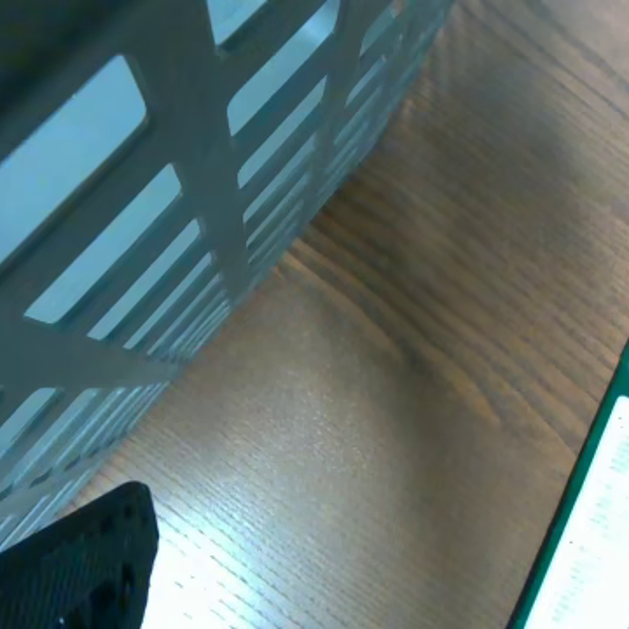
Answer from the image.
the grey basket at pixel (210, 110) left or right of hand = left
